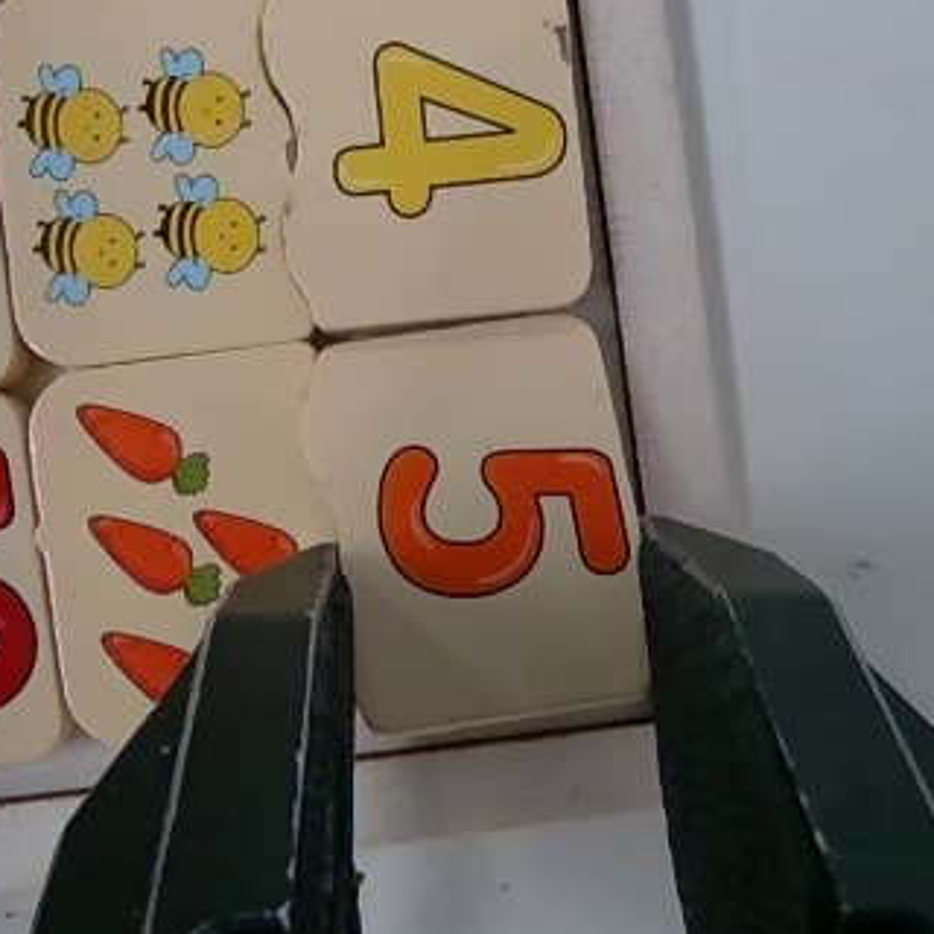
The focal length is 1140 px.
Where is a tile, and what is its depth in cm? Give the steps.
Pixel: (421, 51)
Opposite edges: (298, 140), (577, 114)
Span in pixels = √((577 - 298)² + (140 - 114)²) = 280 px
True span ≈ 2.7 cm
Distance = focal length × true span / span in pixels = 1140 × 2.7 / 280 = 11.0 cm
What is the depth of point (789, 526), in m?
0.114
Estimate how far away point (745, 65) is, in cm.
11.2
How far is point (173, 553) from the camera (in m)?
0.111
